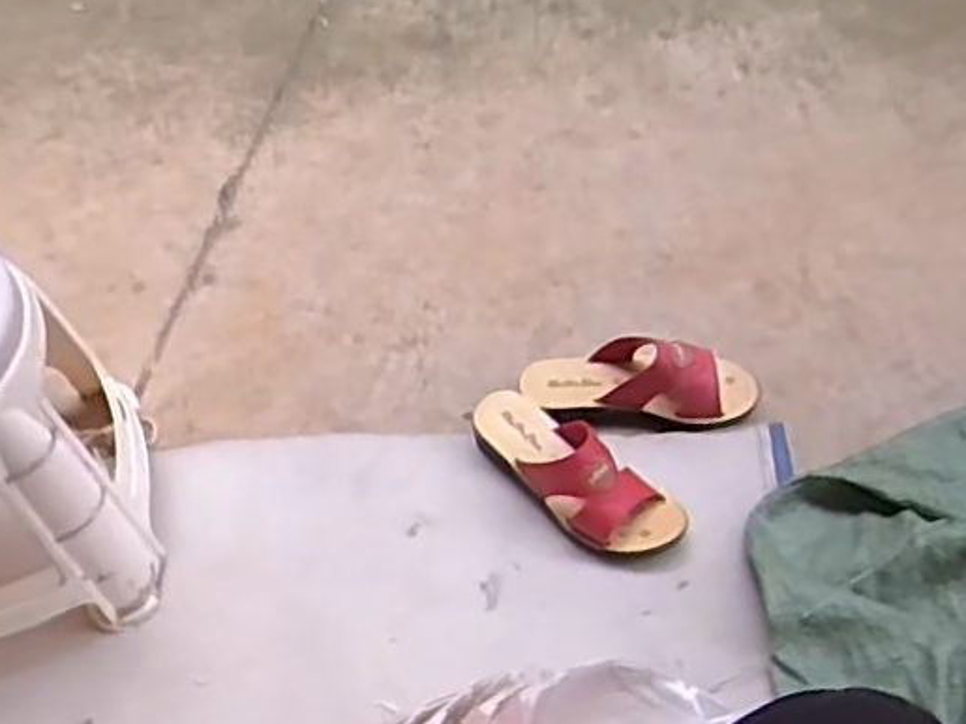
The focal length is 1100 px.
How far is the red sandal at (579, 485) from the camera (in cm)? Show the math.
Endpoints: (484, 398), (661, 552)
Real size: about 23.2 cm
Apparent size = sqrt((661 - 484)^2 + (552 - 398)^2) = 235 px
Depth = focal length * real size / apparent size = 1100 * 23.2 / 235 = 108.6 cm
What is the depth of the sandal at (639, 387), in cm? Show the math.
Endpoints: (521, 373), (759, 395)
Real size: about 25.2 cm
Apparent size = sqrt((759 - 521)^2 + (395 - 373)^2) = 239 px
Depth = focal length * real size / apparent size = 1100 * 25.2 / 239 = 116.0 cm
